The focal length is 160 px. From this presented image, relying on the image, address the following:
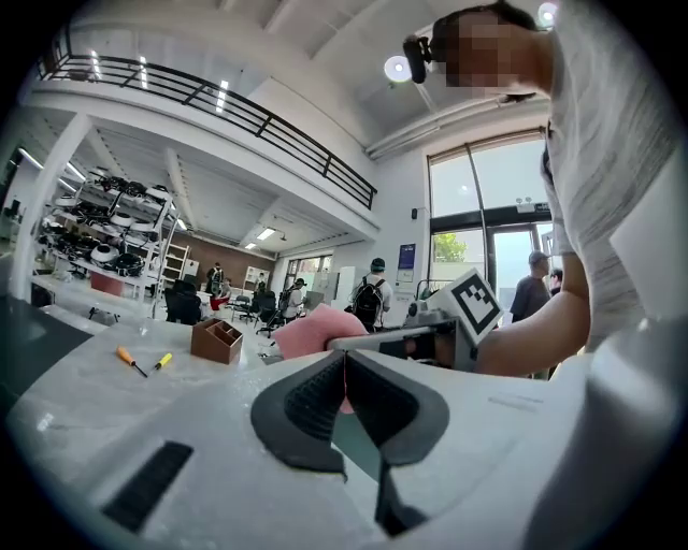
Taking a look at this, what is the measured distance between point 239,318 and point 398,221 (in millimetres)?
5251

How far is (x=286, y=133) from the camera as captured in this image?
2182 mm

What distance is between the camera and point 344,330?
0.168 m

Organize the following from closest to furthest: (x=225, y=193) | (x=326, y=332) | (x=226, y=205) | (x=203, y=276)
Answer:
(x=326, y=332) < (x=225, y=193) < (x=226, y=205) < (x=203, y=276)

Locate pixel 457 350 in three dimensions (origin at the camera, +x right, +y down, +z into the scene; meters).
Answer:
(0.103, 0.072, 0.121)

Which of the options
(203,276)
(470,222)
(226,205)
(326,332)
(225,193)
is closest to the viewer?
(326,332)

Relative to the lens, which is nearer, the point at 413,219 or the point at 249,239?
the point at 413,219

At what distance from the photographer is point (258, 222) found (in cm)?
368.5

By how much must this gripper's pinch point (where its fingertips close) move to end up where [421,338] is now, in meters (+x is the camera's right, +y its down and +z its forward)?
(0.068, 0.012, 0.032)

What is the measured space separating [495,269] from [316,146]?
3.672 m

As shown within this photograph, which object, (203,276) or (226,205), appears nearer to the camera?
(226,205)

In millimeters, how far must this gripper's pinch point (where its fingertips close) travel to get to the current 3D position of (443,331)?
90

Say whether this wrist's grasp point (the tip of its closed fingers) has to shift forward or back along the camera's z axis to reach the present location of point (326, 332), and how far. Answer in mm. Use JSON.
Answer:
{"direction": "forward", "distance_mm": 52}

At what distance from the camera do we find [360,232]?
3157mm

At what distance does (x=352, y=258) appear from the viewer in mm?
3774

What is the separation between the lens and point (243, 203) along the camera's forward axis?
10.092 feet

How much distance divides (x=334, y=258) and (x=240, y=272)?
380.6 centimetres

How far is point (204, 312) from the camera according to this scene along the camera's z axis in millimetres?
2215

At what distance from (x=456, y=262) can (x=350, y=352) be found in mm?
3005

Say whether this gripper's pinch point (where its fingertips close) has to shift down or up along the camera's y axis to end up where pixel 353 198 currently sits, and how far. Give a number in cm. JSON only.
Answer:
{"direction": "up", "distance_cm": 144.1}

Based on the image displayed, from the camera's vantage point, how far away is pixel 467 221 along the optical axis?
2318 millimetres

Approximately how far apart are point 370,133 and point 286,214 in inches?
115.70

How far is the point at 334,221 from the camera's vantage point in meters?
2.879

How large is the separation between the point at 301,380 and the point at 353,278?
301.0cm

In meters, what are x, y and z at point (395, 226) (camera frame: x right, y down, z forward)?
(1.044, -0.910, 3.121)

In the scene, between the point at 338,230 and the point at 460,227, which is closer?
the point at 460,227

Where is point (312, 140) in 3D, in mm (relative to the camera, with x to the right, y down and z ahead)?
(-565, -2419, 2492)
